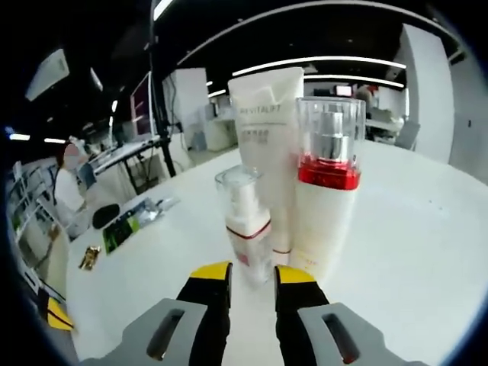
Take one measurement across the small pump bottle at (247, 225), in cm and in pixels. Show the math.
Physical span: about 3.4 cm
Opposite edges: (226, 230), (271, 220)
Apparent span = sqrt((271 - 226)^2 + (230 - 220)^2) = 46 px
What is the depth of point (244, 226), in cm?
10.7
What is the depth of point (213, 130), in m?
3.15
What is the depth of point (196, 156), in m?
3.24
